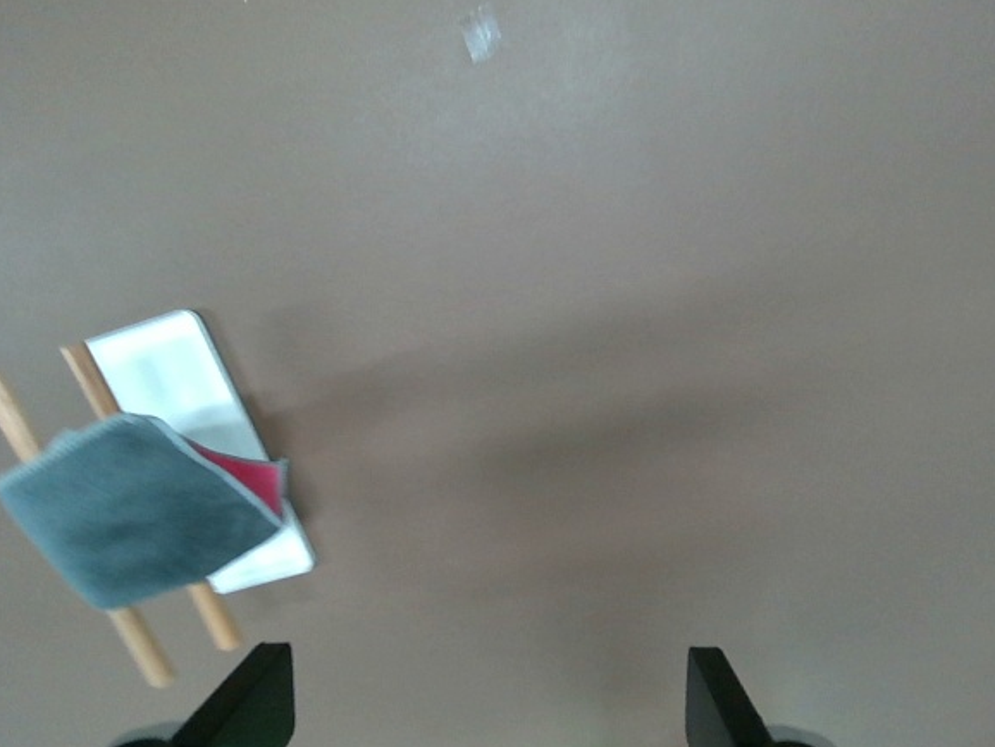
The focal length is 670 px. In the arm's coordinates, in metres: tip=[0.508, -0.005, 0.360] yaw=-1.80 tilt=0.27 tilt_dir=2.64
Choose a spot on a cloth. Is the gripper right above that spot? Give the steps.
Cloth: at (135, 510)
Where the gripper would land: (555, 324)
Error right in the picture ≈ -0.275 m
Error up in the picture ≈ -0.093 m
Picture right, in the arm's axes = (cos(yaw), sin(yaw)) = (cos(-1.80), sin(-1.80)) = (-0.227, -0.974)
Picture up, in the arm's axes = (-sin(yaw), cos(yaw)) = (0.974, -0.227)
Move = error right × picture right + error up × picture up = -0.275 × (-0.227, -0.974) + (-0.093) × (0.974, -0.227) = (-0.028, 0.289) m
Goal = tip + move = (0.508, -0.005) + (-0.028, 0.289) = (0.480, 0.284) m
Length of the move = √((-0.028)² + 0.289²) = 0.290 m
Lined up (within 0.02 m)? 0.290 ≥ 0.02, so no
